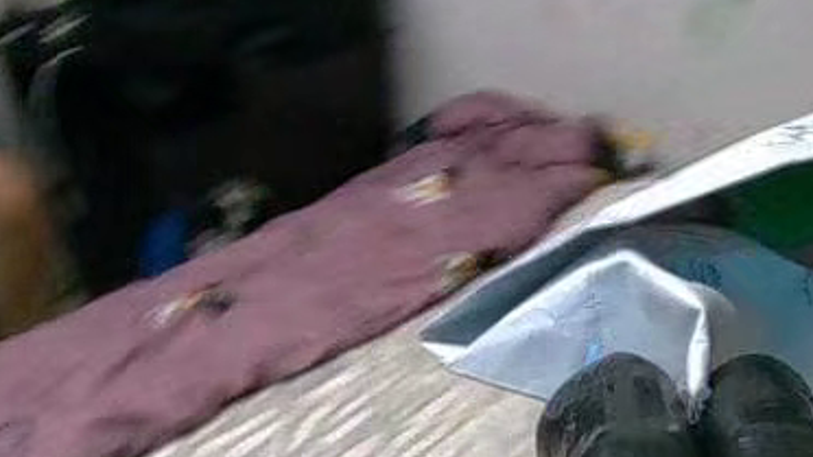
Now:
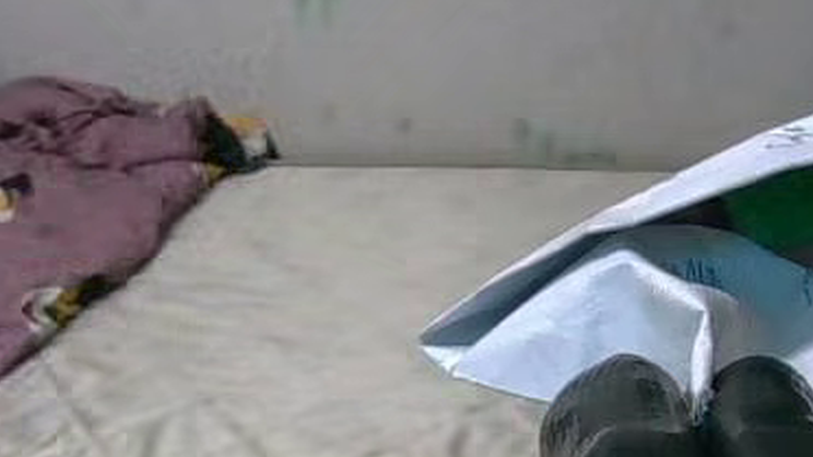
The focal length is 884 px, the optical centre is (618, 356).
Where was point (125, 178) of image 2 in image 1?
[533, 174]
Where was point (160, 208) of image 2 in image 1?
[553, 201]
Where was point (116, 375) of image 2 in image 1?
hidden
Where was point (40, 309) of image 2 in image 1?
[450, 268]
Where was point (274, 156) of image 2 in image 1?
[651, 167]
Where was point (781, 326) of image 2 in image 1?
moved
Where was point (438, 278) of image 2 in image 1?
hidden
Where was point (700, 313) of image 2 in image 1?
moved
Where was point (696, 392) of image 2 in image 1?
moved
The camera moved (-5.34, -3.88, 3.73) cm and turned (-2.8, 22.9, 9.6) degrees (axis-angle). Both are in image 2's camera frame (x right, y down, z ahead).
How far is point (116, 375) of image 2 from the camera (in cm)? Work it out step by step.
Same point in image 1: hidden, so can't triangulate
Depth by eye ≈ 83.2 cm
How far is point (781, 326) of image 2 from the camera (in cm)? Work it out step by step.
Same point in image 1: it moved, so can't triangulate
Depth by eye ≈ 12.7 cm
